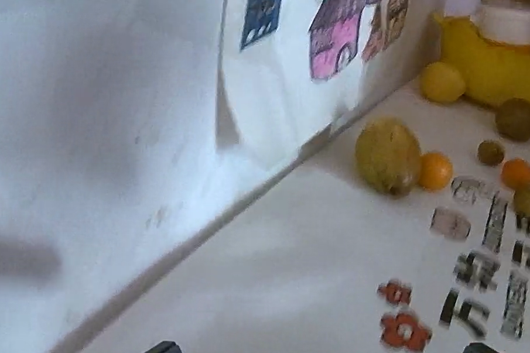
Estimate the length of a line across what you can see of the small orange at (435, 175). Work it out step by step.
Physical size ≈ 3.3 cm
Edge pixels: (434, 190), (438, 152)
Size in pixels = √((438 - 434)² + (190 - 152)²) = 38 px
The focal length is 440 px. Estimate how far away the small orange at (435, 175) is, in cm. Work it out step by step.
Distance = focal length · physical size / size in pixels = 440 · 3.3 / 38 = 38.2 cm
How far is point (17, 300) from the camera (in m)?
0.15
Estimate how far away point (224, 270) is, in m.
0.25
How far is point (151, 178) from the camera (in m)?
0.21
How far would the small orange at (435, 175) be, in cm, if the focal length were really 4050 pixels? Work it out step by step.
Distance = focal length · physical size / size in pixels = 4050 · 3.3 / 38 = 351.7 cm
